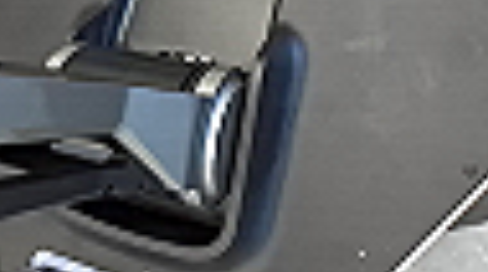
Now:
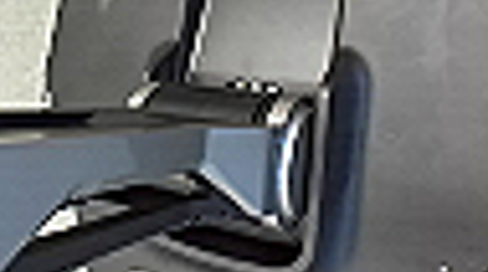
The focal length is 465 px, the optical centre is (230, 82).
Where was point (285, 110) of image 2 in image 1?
[216, 79]
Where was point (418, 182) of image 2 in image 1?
[344, 164]
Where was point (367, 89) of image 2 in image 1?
[301, 68]
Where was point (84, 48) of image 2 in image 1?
[4, 4]
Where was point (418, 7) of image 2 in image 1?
out of view
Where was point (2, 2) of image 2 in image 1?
out of view
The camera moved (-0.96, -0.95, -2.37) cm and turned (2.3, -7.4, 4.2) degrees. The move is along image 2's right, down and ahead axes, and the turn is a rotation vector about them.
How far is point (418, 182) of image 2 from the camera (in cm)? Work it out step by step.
Same point in image 1: (344, 164)
Lens distortion: small
With the camera's turn undone = (344, 164) rotated by (-2.3, 7.4, -4.2) degrees = (418, 176)
Shift in y = 176 - 182 = -6 px, too small to triangulate
Depth by eye ≈ 39.6 cm
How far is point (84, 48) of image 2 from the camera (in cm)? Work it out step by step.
Same point in image 1: (4, 4)
Lens distortion: small
With the camera's turn undone = (4, 4) rotated by (-2.3, 7.4, -4.2) degrees = (71, 40)
Shift in x = 71 - 84 = -13 px
Pixels from centre = 71 - 230 = -159 px
Depth = (focal length × move right - pixels from centre × move ahead) / shift = (465 × (-0.96) - (-159) × (-2.37)) / (-13) = (-446.4 - 376.83) / (-13) = -823.23 / (-13) = 63.3 cm
